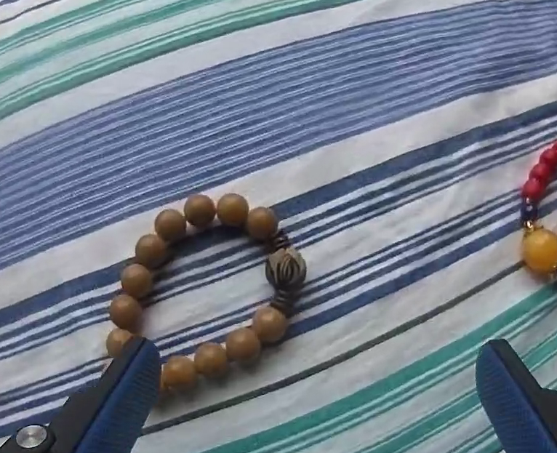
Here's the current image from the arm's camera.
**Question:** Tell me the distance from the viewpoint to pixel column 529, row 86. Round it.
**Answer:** I'd say 18 centimetres.

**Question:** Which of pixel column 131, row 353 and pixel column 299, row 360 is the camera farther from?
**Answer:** Pixel column 299, row 360 is further.

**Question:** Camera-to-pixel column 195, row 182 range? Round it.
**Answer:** Maybe 16 centimetres.

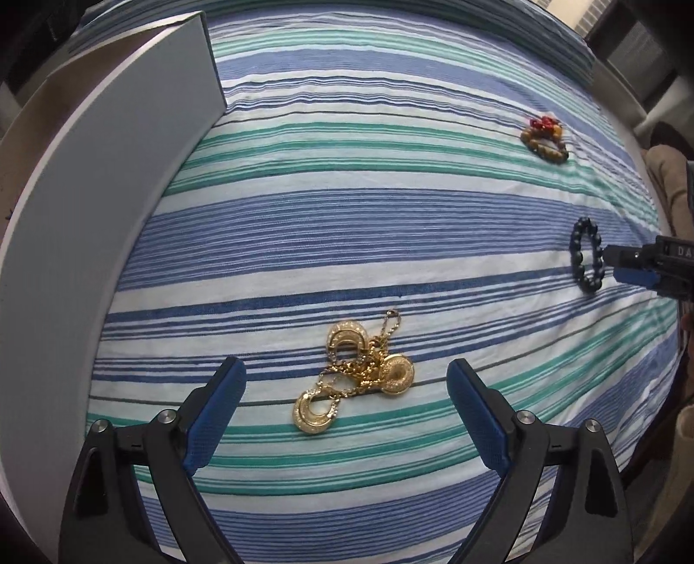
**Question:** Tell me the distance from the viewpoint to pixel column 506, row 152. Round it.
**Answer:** I'd say 19 centimetres.

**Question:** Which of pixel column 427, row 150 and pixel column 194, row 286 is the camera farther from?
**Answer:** Pixel column 427, row 150 is further.

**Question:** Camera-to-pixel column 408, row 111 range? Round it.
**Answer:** Maybe 19 centimetres.

